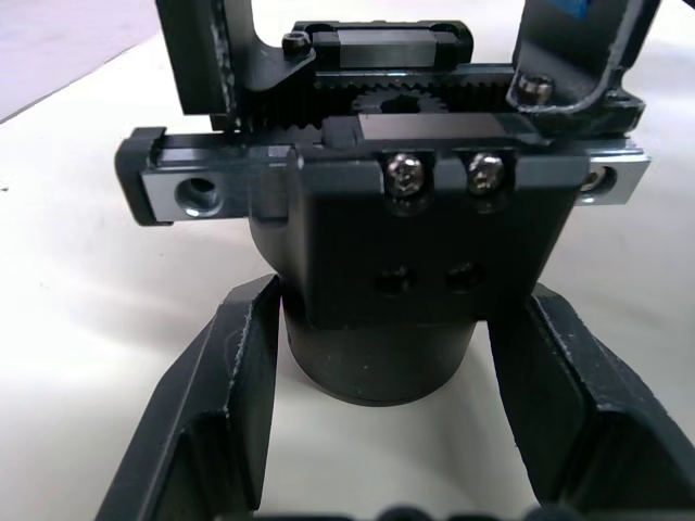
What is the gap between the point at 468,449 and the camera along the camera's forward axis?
0.091m

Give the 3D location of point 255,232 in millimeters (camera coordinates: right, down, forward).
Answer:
(-16, -4, 77)

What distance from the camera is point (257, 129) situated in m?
0.067

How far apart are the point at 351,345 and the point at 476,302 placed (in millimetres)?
25

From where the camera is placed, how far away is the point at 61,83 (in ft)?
0.713

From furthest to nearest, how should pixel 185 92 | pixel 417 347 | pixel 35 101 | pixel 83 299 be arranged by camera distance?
pixel 35 101 → pixel 83 299 → pixel 417 347 → pixel 185 92

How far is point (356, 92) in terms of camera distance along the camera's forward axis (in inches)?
2.92

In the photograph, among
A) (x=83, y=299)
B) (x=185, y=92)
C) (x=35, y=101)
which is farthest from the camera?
(x=35, y=101)

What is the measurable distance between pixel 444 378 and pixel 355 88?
66 millimetres

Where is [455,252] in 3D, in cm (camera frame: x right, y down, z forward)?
(1.6, -0.1, 6.4)

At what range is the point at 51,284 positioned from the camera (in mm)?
119

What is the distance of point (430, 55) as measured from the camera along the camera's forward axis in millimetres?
75

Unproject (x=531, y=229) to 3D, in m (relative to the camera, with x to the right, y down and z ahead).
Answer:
(0.027, -0.004, 0.063)

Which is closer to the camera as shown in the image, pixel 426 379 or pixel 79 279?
pixel 426 379

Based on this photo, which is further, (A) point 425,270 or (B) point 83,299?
(B) point 83,299

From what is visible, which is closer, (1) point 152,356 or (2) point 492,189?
(2) point 492,189

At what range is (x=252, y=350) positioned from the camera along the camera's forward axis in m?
0.066

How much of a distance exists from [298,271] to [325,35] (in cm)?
4.2

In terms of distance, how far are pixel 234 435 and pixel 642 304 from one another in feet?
0.369

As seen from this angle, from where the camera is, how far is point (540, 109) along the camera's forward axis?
0.213ft

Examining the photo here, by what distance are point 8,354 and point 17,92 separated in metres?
0.170

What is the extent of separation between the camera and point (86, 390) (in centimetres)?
9.6
